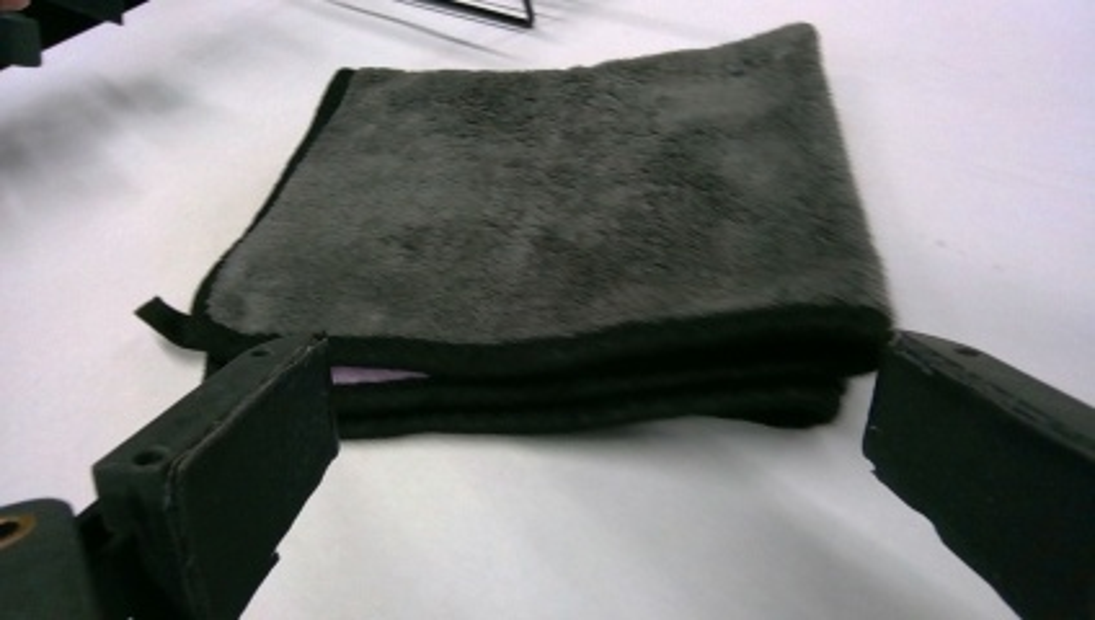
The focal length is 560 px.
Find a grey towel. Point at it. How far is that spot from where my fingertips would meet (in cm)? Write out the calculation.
Where the fingertips would meet: at (590, 352), depth ≈ 11.2 cm
Grey towel: at (564, 241), depth ≈ 16.6 cm
Ahead = object depth − fingertip depth = 16.6 − 11.2 = 5.4 cm
Right of the fingertips ≈ -0.3 cm
Down from the fingertips ≈ -2.9 cm
Straight-line distance = √(ahead² + right² + down²) = √(5.4² + (-0.3)² + (-2.9)²) = 6.1 cm
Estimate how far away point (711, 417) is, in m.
0.144
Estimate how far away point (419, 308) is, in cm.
16.3
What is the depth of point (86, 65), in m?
0.420
